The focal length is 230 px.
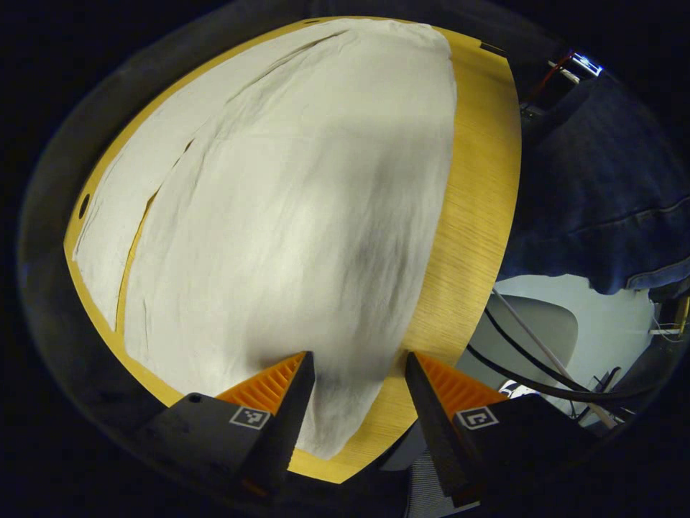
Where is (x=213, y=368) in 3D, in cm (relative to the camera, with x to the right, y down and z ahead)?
(-11.2, 10.2, 14.9)

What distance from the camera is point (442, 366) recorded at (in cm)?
11.2

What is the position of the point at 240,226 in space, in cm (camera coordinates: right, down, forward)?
(-7.9, -2.7, 16.0)

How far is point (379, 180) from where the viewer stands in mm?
153

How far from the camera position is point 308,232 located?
0.153 m

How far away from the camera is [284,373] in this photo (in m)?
0.116

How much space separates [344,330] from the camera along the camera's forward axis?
0.144 meters

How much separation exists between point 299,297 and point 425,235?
9.7 cm

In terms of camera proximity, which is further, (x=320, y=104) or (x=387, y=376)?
(x=320, y=104)

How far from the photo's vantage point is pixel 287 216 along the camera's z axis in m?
0.156

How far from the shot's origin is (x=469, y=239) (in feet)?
0.472

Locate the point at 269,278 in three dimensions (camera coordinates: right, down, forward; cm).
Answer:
(-5.2, 1.5, 15.2)

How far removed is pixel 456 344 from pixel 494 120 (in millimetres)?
234

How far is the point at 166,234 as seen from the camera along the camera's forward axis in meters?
0.166

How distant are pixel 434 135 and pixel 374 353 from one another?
0.640 ft

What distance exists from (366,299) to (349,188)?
8.7 cm

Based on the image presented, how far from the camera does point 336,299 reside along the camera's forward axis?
14.7 centimetres

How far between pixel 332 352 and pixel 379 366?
34mm

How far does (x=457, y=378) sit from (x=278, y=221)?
0.522ft

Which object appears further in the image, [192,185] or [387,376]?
[192,185]
